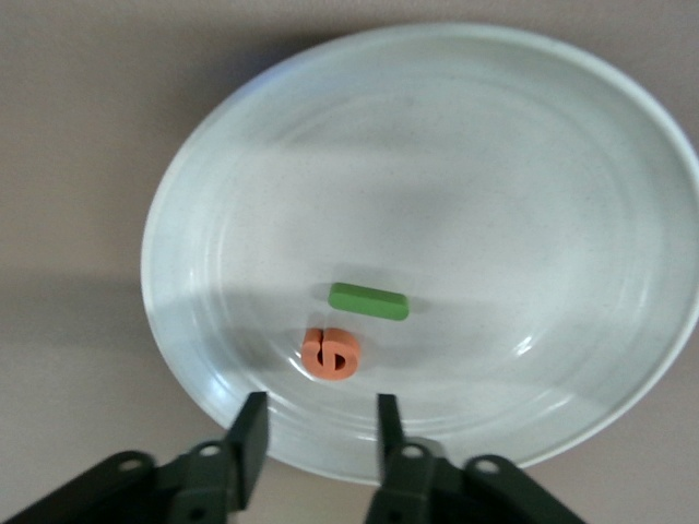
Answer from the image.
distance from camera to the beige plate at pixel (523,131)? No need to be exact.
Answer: It's about 14 centimeters away.
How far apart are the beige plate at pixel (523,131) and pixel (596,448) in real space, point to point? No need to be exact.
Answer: I get 18 centimeters.
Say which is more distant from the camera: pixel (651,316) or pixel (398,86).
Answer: Pixel (651,316) is farther.
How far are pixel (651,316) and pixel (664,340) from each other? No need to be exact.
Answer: Just about 1 centimeter.
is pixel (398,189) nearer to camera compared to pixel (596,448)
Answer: Yep.
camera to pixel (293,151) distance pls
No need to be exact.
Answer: I'd estimate 14 centimeters.
